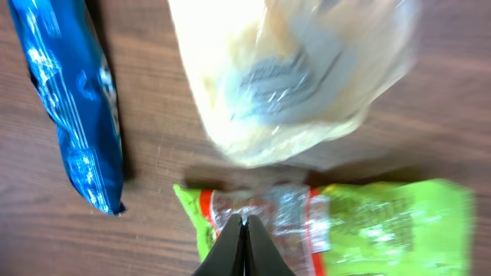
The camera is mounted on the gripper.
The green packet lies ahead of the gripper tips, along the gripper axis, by 48 mm.
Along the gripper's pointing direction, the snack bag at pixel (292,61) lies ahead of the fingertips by 76 mm.
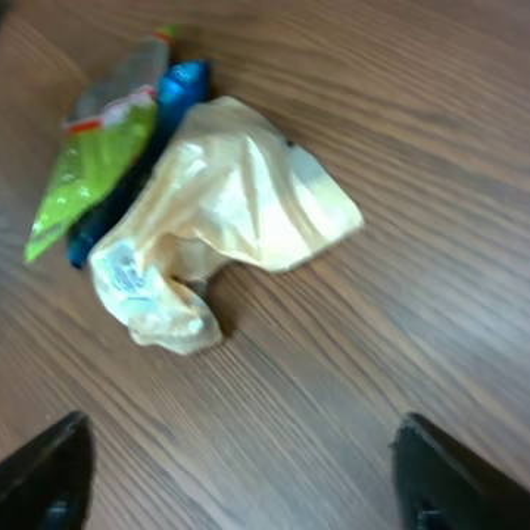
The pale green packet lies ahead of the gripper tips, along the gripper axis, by 285 mm.
